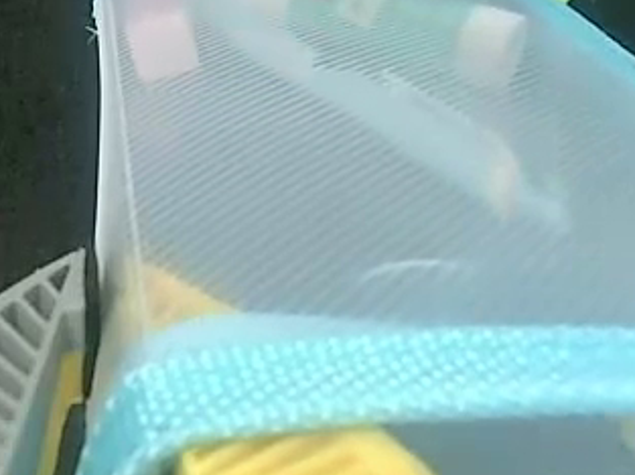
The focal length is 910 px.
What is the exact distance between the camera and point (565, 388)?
0.389 ft

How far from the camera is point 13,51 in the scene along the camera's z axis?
12.27 inches

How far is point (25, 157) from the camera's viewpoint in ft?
1.01

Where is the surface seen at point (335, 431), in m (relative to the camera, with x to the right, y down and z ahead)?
(0.002, 0.022, 0.106)

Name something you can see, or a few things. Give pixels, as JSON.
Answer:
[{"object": "pouch", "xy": [378, 181]}]

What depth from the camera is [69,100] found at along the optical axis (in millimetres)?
315

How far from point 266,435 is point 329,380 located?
0.01m

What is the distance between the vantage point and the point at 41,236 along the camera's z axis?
1.008ft

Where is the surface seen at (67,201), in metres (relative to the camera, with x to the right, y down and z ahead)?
(-0.086, -0.012, 0.311)

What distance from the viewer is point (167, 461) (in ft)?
0.33

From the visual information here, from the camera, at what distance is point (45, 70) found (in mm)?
314

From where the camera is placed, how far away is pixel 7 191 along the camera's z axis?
30.6 centimetres
